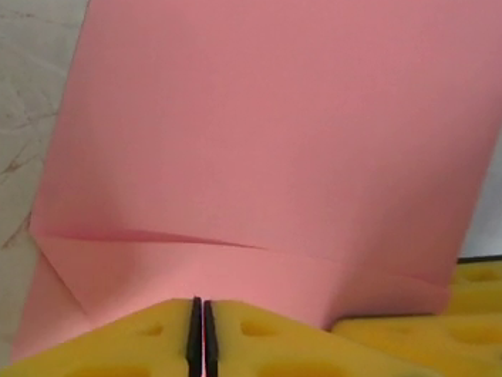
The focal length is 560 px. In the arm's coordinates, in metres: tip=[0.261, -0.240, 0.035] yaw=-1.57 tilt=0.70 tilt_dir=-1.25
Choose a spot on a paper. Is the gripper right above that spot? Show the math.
Paper: at (322, 30)
Where the gripper would land: (154, 292)
Offset right in the picture ~ 0.041 m
Offset up in the picture ~ 0.046 m
Picture right, in the arm's axes = (cos(yaw), sin(yaw)) = (cos(-1.57), sin(-1.57)) = (0.001, -1.000)
Picture up, in the arm's axes = (-sin(yaw), cos(yaw)) = (1.000, 0.001)
Move = offset right * picture right + offset up * picture up = 0.041 * (0.001, -1.000) + 0.046 * (1.000, 0.001) = (0.046, -0.041) m
New position = tip + move = (0.261, -0.240) + (0.046, -0.041) = (0.307, -0.281) m
Distance to move = sqrt(0.046**2 + (-0.041)**2) = 0.062 m
Lined up (within 0.02 m)? 0.062 >= 0.02, so no
